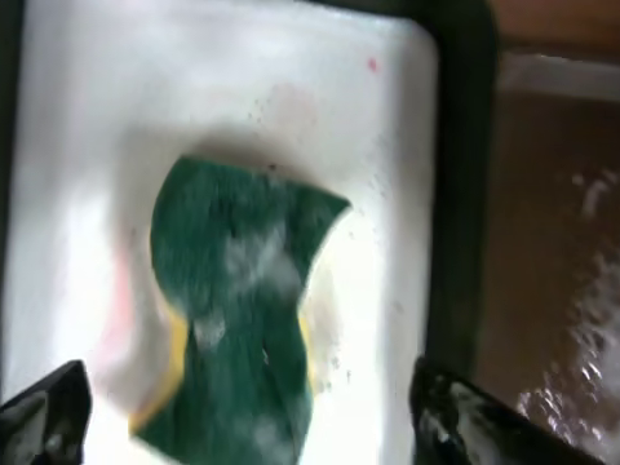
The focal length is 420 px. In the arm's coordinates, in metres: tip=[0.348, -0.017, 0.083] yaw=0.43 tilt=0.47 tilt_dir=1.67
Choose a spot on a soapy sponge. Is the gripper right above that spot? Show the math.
Soapy sponge: at (242, 221)
Going straight down, the gripper lands at: (223, 323)
Error right in the image: about 0.007 m
Error up in the image: about 0.037 m
Image right, in the arm's axes = (cos(yaw), sin(yaw)) = (cos(0.43), sin(0.43)) = (0.909, 0.417)
Image up, in the arm's axes = (-sin(yaw), cos(yaw)) = (-0.417, 0.909)
Move = error right * image right + error up * image up = 0.007 * (0.909, 0.417) + 0.037 * (-0.417, 0.909) = (-0.009, 0.037) m
New position = tip + move = (0.348, -0.017) + (-0.009, 0.037) = (0.339, 0.020) m
Distance to move = sqrt((-0.009)^2 + 0.037^2) = 0.038 m
Lined up (within 0.02 m)? 0.038 >= 0.02, so no
